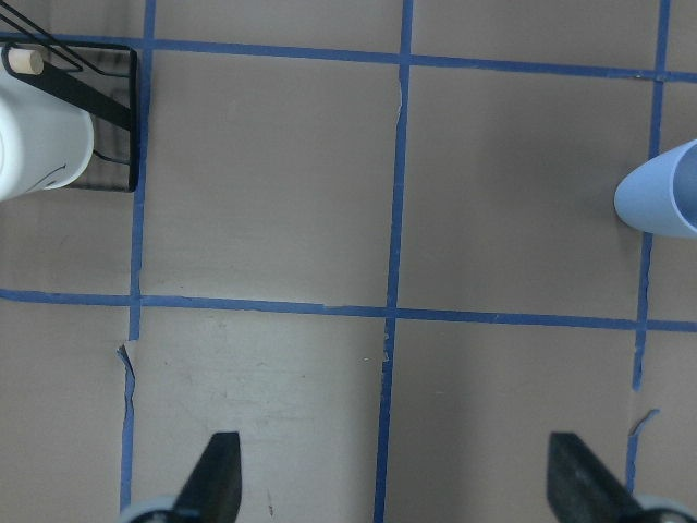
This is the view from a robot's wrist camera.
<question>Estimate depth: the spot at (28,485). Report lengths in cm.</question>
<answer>47.7 cm</answer>
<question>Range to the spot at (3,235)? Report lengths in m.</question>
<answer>0.471 m</answer>
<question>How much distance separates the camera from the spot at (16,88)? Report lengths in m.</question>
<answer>0.324 m</answer>
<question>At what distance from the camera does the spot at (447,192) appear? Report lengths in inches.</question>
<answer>18.8 in</answer>
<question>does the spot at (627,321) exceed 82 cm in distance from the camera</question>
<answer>Nope</answer>
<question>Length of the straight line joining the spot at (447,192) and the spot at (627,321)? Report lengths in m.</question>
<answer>0.214 m</answer>
